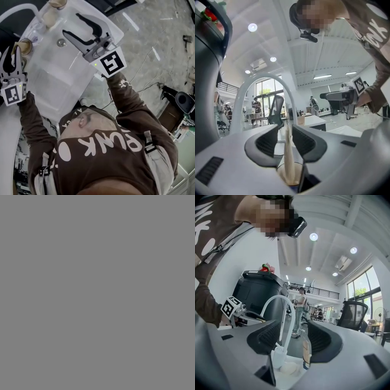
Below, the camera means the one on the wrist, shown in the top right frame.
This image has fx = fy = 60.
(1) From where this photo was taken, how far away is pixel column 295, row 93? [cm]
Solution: Its depth is about 487.6 centimeters.
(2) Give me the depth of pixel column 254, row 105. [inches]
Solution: It's about 110.6 inches away.
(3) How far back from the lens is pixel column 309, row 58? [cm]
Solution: Roughly 212.1 centimeters from the viewpoint.
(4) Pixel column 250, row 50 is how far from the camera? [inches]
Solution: 120.2 inches.
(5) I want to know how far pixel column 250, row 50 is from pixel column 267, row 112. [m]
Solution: They're about 5.650 meters apart.
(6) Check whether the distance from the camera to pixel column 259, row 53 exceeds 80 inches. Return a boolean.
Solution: True
